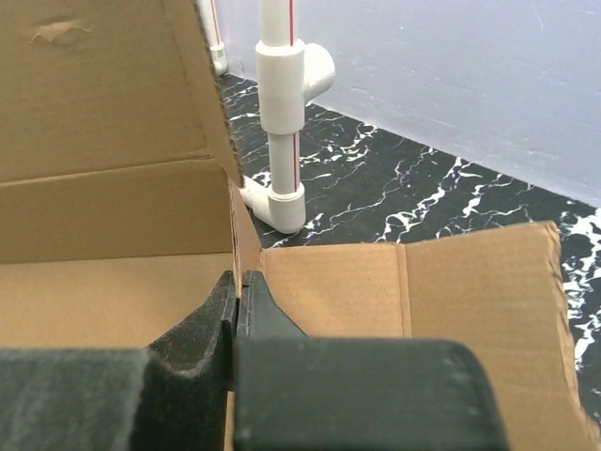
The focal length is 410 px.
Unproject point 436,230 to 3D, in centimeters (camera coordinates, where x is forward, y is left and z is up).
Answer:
(39.3, -12.5, -0.5)

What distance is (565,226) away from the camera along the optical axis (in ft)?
1.29

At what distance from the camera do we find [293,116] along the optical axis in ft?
0.99

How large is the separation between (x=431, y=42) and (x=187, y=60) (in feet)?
1.27

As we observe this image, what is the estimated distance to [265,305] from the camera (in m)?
0.10

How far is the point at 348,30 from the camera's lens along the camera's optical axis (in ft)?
1.64

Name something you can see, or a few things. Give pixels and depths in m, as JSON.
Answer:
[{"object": "white plastic pipe", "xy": [280, 113], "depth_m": 0.296}]

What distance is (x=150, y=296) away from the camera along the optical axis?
203 millimetres

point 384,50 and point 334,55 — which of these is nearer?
point 384,50

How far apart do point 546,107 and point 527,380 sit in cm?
34.9

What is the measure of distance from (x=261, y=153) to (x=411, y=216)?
0.650 feet

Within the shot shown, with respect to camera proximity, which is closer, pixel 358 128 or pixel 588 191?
pixel 588 191

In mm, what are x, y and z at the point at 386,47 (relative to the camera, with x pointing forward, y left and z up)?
(480, -98, 205)

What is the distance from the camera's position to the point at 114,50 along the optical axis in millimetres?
125

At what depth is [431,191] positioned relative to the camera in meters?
0.44

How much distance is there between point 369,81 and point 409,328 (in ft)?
1.36

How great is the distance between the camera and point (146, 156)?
0.15 m

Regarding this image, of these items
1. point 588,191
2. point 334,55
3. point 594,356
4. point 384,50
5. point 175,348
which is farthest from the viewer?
point 334,55
